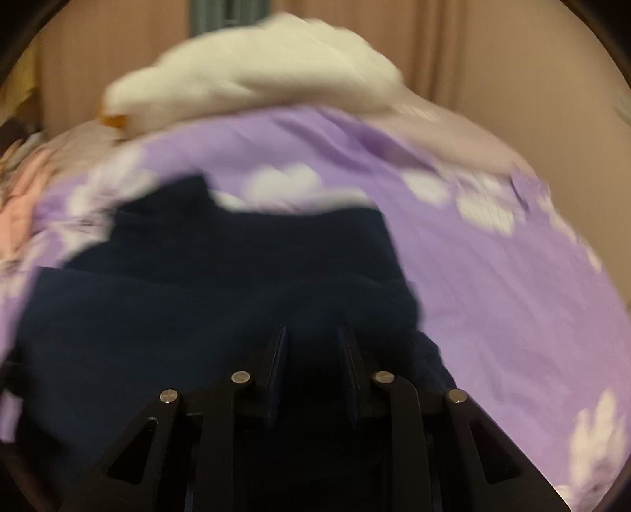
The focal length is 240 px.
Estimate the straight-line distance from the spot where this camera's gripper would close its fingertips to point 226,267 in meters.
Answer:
0.072

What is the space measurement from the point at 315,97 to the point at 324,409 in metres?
0.322

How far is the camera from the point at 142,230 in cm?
16.8

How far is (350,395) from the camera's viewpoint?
0.073 metres

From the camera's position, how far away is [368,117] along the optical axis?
0.274 m

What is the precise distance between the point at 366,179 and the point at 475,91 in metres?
1.128

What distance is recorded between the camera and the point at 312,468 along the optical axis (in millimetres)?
76

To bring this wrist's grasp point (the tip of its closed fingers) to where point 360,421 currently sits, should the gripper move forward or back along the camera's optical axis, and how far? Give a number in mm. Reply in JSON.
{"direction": "back", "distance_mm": 67}

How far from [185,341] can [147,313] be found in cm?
3.8

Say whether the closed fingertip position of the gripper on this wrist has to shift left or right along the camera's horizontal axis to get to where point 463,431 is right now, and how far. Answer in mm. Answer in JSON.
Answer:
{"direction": "right", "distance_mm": 42}

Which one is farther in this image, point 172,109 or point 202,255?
point 172,109

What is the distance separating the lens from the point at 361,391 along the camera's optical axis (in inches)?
2.82

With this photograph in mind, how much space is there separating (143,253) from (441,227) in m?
0.266

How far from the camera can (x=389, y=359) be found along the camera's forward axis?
0.102 m

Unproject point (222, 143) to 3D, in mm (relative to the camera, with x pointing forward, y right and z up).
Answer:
(247, -108, 148)

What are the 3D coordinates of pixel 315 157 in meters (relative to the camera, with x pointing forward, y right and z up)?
(0.252, 0.003, 0.124)

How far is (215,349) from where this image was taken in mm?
115

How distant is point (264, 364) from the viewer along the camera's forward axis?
8.4cm

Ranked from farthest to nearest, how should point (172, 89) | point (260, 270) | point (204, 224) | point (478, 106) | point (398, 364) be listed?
point (478, 106) > point (172, 89) > point (204, 224) > point (260, 270) > point (398, 364)

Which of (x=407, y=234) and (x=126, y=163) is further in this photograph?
(x=126, y=163)

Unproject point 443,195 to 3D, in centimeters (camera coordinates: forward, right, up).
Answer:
(24.1, 15.1, 8.3)

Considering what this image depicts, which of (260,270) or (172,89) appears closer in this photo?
(260,270)

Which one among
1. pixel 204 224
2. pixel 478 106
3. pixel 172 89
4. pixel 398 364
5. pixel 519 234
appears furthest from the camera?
pixel 478 106

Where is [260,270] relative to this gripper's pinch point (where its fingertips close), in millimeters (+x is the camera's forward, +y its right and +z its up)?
(20, -34, 35)

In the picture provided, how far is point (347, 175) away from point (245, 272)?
170 millimetres

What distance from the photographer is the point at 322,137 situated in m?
0.245

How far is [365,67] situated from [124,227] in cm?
33.6
